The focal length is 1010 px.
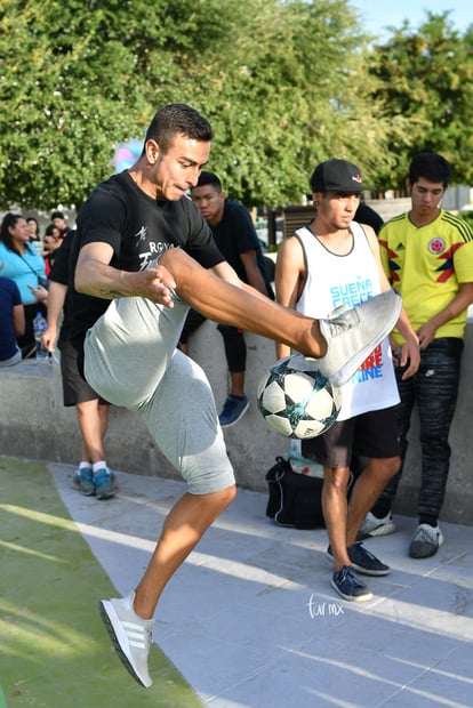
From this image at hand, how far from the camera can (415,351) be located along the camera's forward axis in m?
4.96

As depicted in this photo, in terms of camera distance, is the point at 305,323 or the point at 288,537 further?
the point at 288,537

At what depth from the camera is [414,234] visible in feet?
17.8

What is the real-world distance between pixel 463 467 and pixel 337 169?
2007mm

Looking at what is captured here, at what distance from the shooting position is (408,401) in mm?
5574

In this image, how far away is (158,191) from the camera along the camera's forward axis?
13.2 feet

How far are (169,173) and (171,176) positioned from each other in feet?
0.05

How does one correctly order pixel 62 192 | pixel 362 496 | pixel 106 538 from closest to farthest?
pixel 362 496, pixel 106 538, pixel 62 192

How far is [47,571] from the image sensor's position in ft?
17.6

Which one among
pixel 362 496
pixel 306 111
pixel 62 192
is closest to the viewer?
pixel 362 496

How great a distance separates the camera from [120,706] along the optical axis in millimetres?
3744

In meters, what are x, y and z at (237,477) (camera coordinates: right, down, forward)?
(0.00, 0.84, 6.80)

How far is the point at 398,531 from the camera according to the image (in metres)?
5.74

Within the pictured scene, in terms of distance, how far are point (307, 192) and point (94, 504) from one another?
25214 mm

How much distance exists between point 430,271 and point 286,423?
2101mm

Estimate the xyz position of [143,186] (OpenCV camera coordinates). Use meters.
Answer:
(-0.37, -0.67, 4.02)

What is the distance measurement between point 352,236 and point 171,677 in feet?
7.26

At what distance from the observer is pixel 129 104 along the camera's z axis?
25.2 metres

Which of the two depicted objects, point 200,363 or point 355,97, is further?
point 355,97

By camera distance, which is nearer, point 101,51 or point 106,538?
point 106,538

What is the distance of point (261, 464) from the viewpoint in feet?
21.9

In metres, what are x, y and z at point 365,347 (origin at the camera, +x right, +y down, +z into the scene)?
(0.42, -0.02, 3.27)

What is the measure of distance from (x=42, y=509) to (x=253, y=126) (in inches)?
906
